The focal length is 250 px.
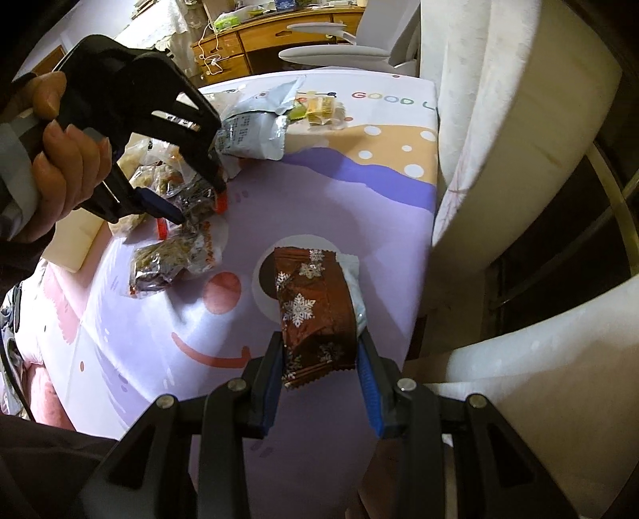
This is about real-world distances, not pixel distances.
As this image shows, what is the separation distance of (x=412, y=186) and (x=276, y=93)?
146mm

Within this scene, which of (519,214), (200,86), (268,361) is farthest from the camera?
(200,86)

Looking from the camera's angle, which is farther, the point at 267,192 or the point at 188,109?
the point at 267,192

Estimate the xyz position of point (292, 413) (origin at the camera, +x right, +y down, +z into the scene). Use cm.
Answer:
(-1.7, 8.7, 13.6)

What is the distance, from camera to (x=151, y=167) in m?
0.215

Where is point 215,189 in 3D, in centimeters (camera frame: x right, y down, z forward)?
(-9.4, -7.7, 19.6)

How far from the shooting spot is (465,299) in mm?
544

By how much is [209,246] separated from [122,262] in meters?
0.132

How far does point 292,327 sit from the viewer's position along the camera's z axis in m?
0.112

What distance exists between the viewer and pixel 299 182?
0.206m

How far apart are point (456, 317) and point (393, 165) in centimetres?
47.8

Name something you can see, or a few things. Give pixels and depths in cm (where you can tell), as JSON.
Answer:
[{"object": "cereal packet", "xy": [168, 263], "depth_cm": 16.2}, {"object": "purple cartoon tablecloth", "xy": [320, 199], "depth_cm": 19.5}, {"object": "cream box", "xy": [72, 243]}, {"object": "brown snowflake packet", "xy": [312, 303], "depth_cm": 11.8}]

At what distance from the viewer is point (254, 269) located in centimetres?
17.9

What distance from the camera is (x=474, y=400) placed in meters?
0.065

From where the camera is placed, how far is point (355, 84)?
279 millimetres

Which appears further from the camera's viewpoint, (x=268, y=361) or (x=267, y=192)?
(x=267, y=192)

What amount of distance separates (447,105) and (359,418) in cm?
25.2

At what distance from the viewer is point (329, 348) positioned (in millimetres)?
111
